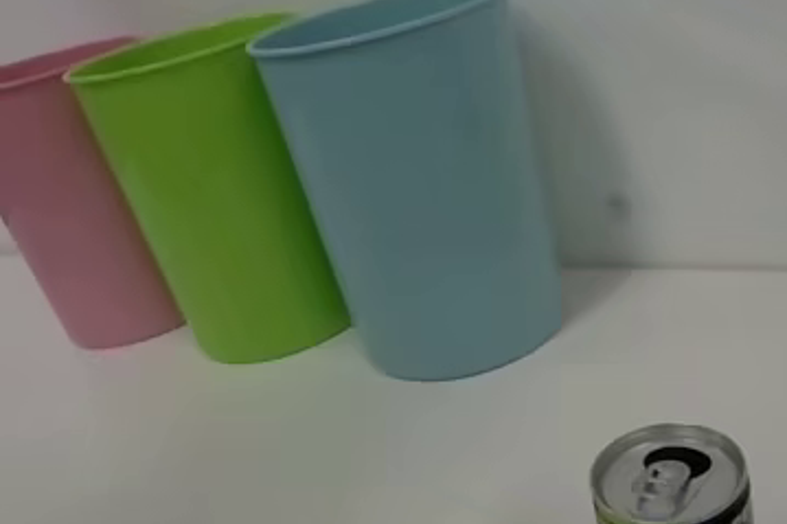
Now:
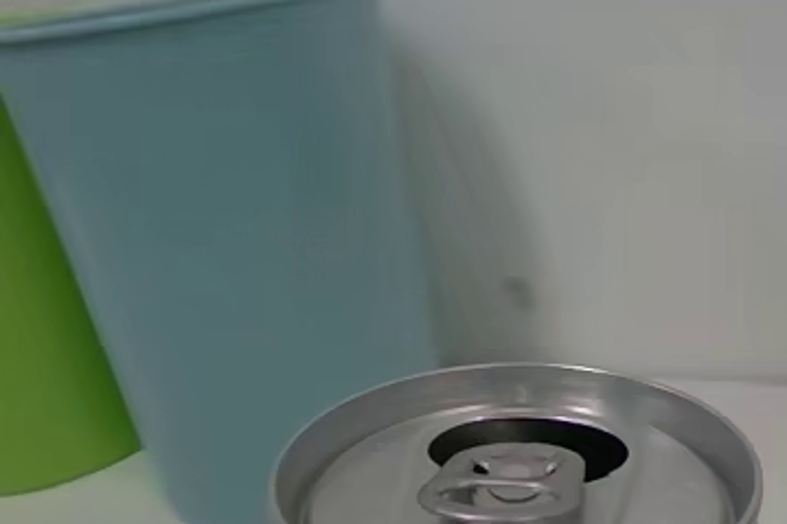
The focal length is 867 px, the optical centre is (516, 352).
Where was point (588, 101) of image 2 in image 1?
[664, 61]
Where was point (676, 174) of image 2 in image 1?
[732, 112]
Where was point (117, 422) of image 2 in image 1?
[332, 310]
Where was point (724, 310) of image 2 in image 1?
[773, 214]
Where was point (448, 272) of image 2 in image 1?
[564, 193]
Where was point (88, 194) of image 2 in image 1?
[328, 151]
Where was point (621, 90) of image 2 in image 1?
[689, 51]
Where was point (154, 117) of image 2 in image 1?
[371, 100]
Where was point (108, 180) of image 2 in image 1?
[342, 142]
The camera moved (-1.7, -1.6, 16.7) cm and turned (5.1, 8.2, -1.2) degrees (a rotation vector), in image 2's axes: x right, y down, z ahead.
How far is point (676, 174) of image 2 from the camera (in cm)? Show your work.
Same point in image 1: (732, 112)
Lens distortion: small
Without the rotation = (732, 112) rotated by (-5.1, -8.2, 1.2) degrees = (605, 201)
Parallax in x = 605 - 676 = -71 px
Pixels from centre = 605 - 516 = 89 px
Depth = (focal length · move right - pixels from centre · move ahead) / parallax = (867 · (-1.7) - 89 · 16.7) / (-71) = (-1473.9 - 1486.3) / (-71) = -2960.2 / (-71) = 41.7 cm
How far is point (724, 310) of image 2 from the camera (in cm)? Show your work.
Same point in image 1: (773, 214)
Lens distortion: small
Without the rotation = (773, 214) rotated by (-5.1, -8.2, 1.2) degrees = (643, 299)
Parallax in x = 643 - 724 = -81 px
Pixels from centre = 643 - 516 = 127 px
Depth = (focal length · move right - pixels from centre · move ahead) / parallax = (867 · (-1.7) - 127 · 16.7) / (-81) = (-1473.9 - 2120.9) / (-81) = -3594.8 / (-81) = 44.4 cm
